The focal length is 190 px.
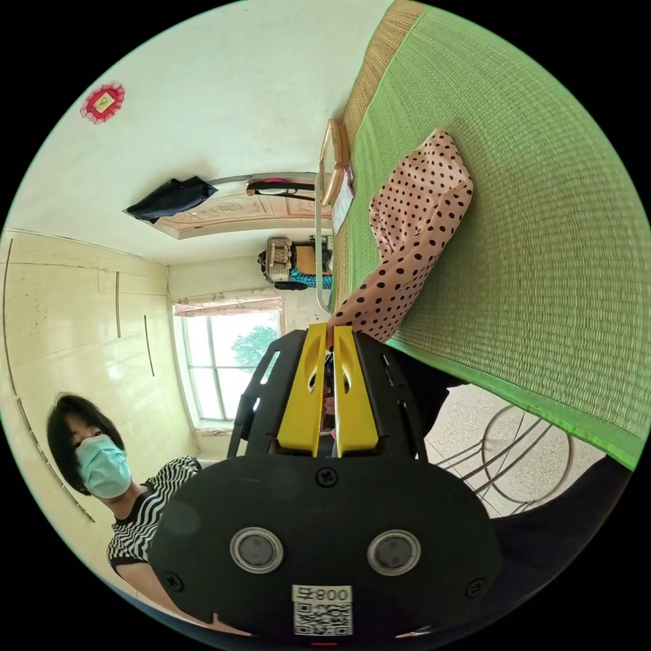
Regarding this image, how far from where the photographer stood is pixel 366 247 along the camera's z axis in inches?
20.27

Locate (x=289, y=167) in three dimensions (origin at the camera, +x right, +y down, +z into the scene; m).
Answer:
(-0.234, -0.996, 0.896)

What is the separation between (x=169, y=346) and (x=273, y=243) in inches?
104.32

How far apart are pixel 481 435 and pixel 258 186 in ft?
6.093

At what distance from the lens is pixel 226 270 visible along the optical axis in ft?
8.829

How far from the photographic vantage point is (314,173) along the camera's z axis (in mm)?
958

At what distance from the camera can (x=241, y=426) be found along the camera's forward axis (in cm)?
6.5

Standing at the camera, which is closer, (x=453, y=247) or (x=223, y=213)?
(x=453, y=247)

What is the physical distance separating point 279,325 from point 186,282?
1.801 meters

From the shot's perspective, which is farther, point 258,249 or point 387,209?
point 258,249

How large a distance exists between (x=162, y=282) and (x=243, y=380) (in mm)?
2299

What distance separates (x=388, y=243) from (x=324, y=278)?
216.2cm

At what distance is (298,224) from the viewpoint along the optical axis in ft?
6.138

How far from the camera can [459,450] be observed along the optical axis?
710 millimetres

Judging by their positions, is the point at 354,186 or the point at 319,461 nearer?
the point at 319,461

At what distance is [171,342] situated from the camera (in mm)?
2761

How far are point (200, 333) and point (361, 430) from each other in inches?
148.50

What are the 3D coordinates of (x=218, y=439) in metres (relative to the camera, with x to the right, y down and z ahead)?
(-2.370, 2.340, 3.316)

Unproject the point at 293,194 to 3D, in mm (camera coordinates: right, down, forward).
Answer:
(-241, -943, 1104)

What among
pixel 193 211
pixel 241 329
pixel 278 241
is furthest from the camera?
pixel 241 329

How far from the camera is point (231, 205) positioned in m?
1.318

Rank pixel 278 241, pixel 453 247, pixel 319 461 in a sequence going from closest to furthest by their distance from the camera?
pixel 319 461 < pixel 453 247 < pixel 278 241

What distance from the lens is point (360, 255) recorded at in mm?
567
